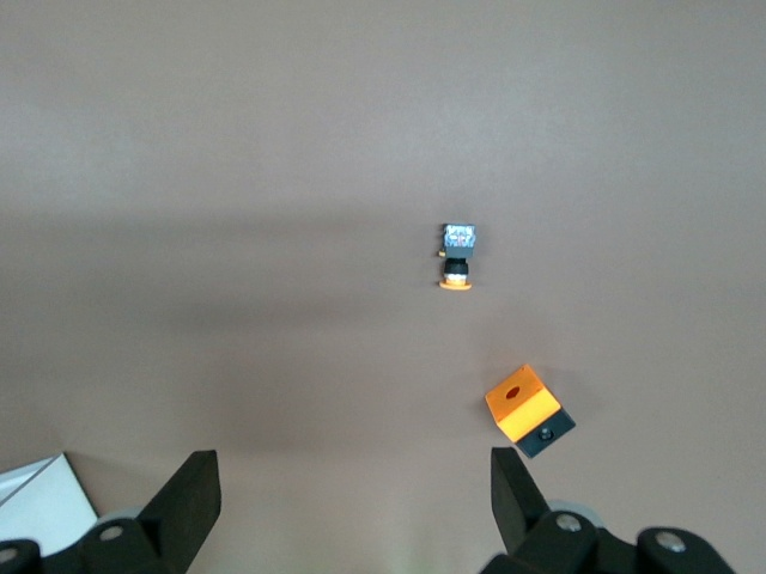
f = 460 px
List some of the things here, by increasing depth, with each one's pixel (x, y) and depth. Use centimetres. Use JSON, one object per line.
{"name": "orange and black block", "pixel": [522, 405], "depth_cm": 54.0}
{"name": "small toy figure", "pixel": [459, 238], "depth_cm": 54.3}
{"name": "white box", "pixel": [44, 502], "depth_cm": 59.0}

